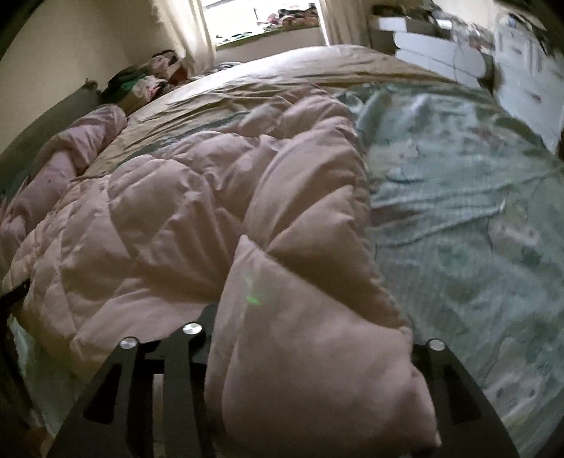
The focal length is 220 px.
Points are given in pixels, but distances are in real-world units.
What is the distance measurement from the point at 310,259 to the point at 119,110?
1.42 metres

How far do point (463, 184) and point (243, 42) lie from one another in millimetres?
2729

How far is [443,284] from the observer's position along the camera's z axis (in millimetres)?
123

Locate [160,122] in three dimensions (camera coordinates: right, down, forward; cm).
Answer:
(-45.6, -40.5, 67.9)

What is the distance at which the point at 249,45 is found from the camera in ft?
6.12

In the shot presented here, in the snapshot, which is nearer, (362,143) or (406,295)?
(406,295)

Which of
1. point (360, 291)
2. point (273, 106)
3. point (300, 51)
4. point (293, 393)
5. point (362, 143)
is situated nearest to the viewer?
point (293, 393)

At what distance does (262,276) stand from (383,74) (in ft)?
2.01

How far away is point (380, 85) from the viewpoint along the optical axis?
34.8cm

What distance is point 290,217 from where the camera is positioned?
0.315 feet

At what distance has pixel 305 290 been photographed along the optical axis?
0.244 feet

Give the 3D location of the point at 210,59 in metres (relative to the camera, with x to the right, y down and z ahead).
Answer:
(-0.775, -1.839, 1.802)

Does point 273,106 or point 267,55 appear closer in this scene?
point 273,106

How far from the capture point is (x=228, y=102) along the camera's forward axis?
0.51 metres

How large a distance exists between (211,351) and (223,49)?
284.7cm

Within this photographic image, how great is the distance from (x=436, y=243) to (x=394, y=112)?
0.25m

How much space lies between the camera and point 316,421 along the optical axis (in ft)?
0.14

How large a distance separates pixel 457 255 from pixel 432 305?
0.164 ft

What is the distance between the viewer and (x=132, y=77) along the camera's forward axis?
1270 mm

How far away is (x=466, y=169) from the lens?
0.603ft

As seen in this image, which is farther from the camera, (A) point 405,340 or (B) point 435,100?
(B) point 435,100

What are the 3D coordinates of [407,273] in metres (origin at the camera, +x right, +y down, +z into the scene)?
(0.088, 0.031, 0.137)

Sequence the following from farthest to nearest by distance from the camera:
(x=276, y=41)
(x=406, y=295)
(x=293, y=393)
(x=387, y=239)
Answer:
(x=276, y=41) > (x=387, y=239) > (x=406, y=295) > (x=293, y=393)
